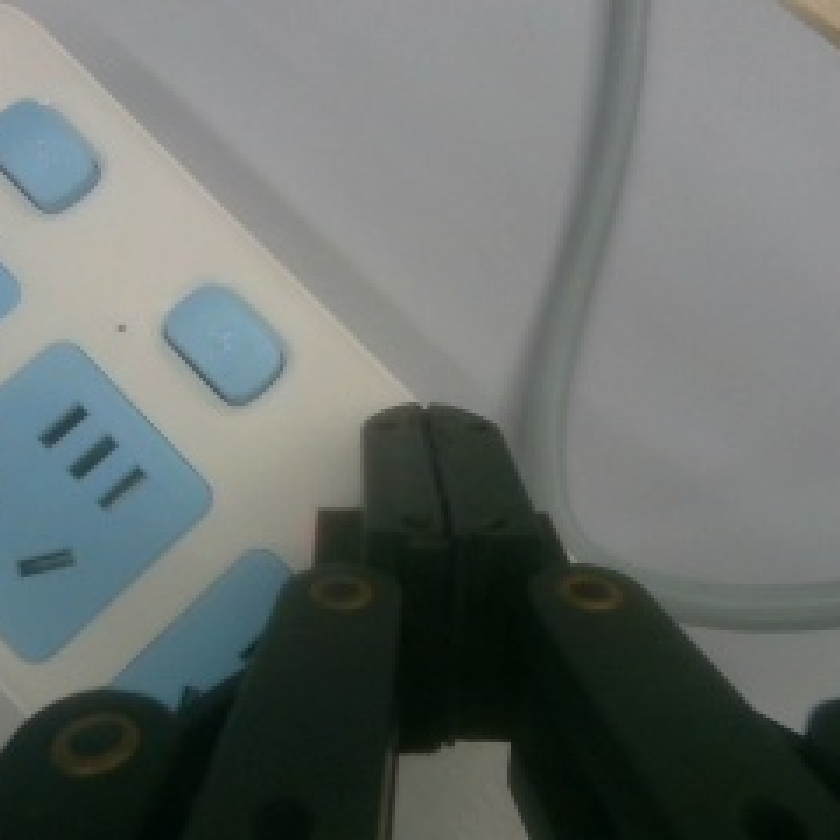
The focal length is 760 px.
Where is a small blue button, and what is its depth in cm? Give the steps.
Pixel: (40, 148)
Endpoints: (14, 182), (68, 127)
Apparent span = sqrt((68 - 14)^2 + (182 - 127)^2) = 77 px
True span ≈ 1.2 cm
Depth = focal length * true span / apparent span = 760 * 1.2 / 77 = 11.8 cm
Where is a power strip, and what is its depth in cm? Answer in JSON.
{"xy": [50, 376], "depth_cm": 11.2}
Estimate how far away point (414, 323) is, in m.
0.150
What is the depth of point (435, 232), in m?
0.155
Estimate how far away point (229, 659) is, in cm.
10.6
